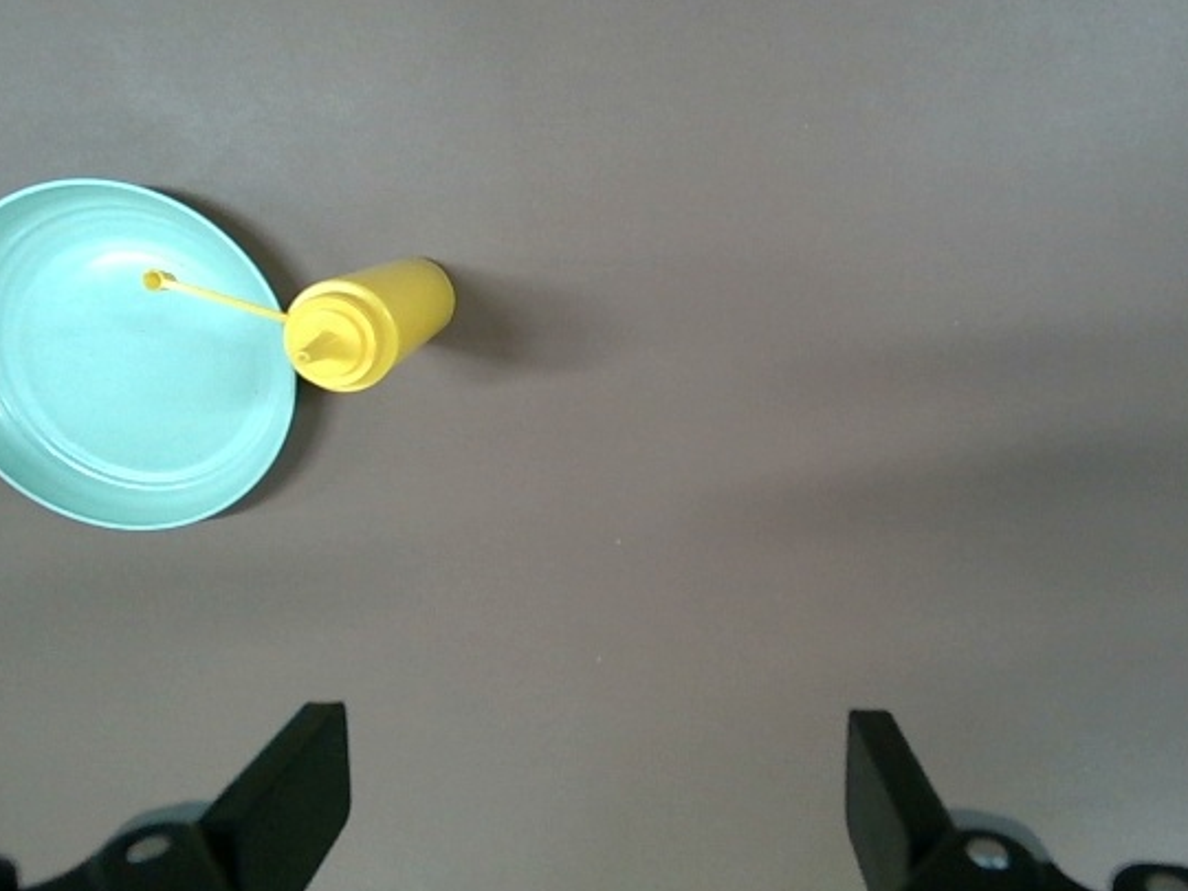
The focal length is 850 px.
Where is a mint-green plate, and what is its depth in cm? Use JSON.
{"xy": [124, 403], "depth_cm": 49.5}
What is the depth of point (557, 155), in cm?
47.3
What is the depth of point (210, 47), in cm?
45.5
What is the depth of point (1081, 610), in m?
0.55
